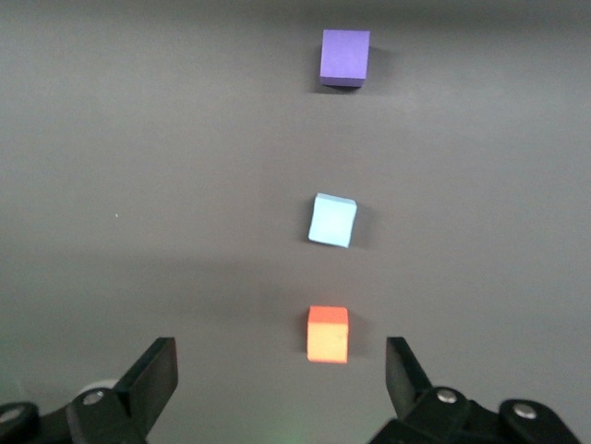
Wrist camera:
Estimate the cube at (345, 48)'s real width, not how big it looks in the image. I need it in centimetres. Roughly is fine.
I'd put it at 6 cm.
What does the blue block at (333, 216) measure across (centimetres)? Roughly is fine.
6 cm
